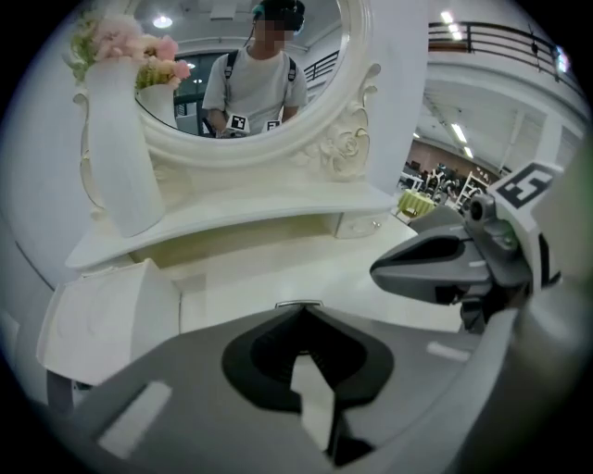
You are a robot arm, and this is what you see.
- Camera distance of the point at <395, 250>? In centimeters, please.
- 13.8 cm.
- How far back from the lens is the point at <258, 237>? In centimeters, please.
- 29.4 cm.
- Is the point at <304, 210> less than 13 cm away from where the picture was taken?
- No.
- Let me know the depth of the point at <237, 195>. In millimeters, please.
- 241 mm.
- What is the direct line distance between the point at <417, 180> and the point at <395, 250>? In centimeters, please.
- 538.4 cm.
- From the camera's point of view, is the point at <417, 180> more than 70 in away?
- Yes.
